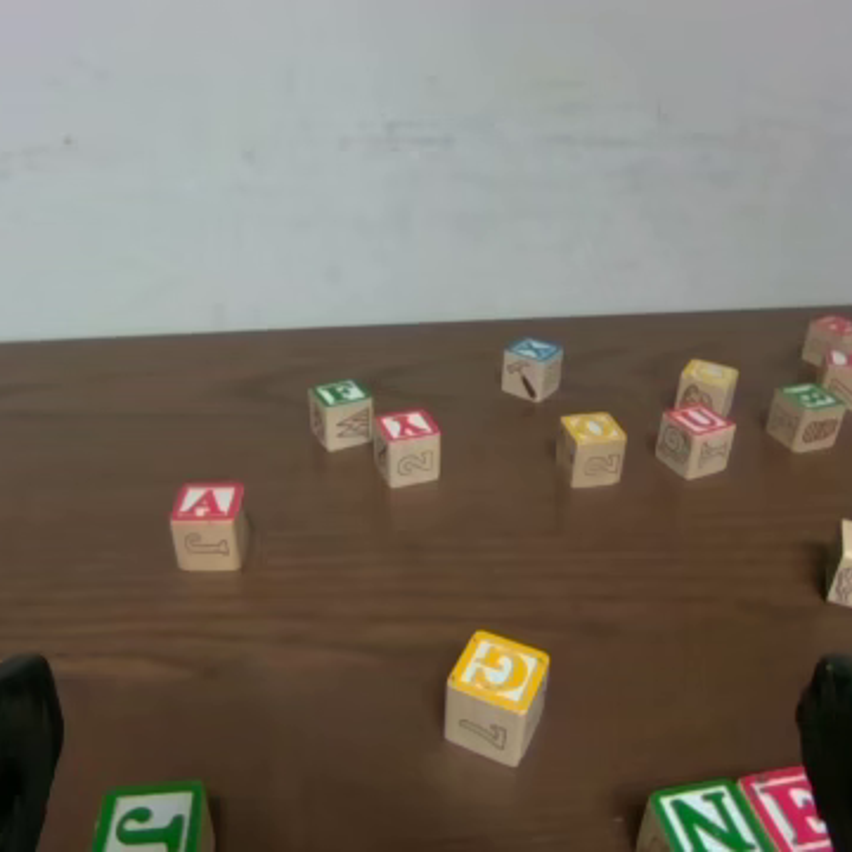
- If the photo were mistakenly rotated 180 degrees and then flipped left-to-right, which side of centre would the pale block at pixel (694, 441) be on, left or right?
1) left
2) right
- 2)
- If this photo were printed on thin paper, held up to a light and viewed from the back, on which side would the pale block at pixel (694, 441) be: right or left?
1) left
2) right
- 1)
